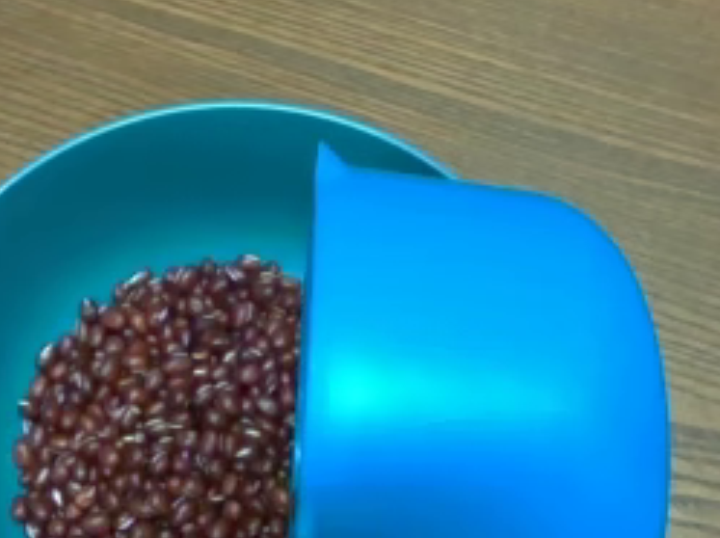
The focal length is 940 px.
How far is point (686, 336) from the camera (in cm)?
34.4
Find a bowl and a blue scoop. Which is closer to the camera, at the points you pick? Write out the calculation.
Bowl: at (172, 186), depth: about 26.6 cm
Blue scoop: at (481, 472), depth: about 10.3 cm
Comparison: 10.3 < 26.6
Answer: blue scoop
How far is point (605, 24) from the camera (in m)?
0.398
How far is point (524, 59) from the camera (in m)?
0.388
